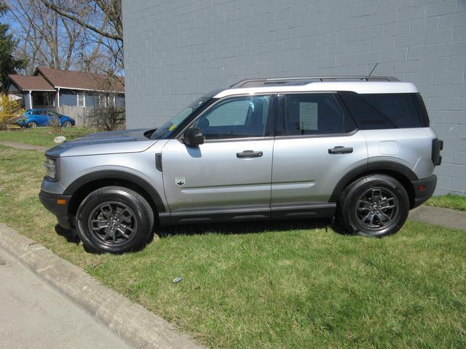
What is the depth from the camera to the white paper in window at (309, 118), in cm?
434.0
